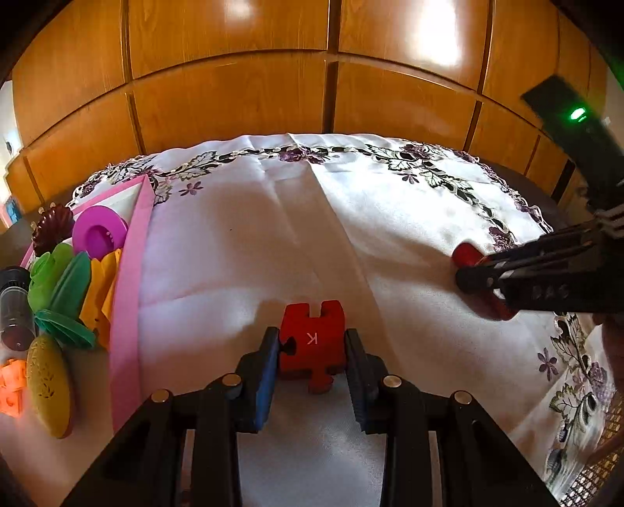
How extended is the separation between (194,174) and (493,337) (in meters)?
0.340

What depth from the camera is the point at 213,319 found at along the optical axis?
129 millimetres

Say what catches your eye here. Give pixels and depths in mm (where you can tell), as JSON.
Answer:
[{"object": "red block", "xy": [312, 339], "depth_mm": 111}, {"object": "purple ring", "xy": [97, 233]}, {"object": "dark tube", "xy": [13, 304]}]

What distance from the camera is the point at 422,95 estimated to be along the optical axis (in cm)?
37.2

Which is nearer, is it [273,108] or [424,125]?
[273,108]

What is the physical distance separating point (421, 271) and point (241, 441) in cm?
16.1

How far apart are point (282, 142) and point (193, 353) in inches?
12.69

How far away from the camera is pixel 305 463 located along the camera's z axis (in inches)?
3.22

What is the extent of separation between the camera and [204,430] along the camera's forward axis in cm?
5.1

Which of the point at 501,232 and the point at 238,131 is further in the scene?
the point at 238,131

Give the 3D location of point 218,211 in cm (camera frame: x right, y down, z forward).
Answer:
(-8.1, -5.5, 19.9)

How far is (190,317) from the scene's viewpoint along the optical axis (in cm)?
12.8

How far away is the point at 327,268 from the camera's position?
161mm

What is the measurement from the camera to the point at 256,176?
0.245 metres

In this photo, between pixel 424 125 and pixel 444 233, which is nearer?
pixel 444 233

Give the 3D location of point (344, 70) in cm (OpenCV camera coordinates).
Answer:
(6.6, -38.0, 32.7)

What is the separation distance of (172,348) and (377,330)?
11.8 centimetres

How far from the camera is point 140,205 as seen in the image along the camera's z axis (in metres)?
0.161
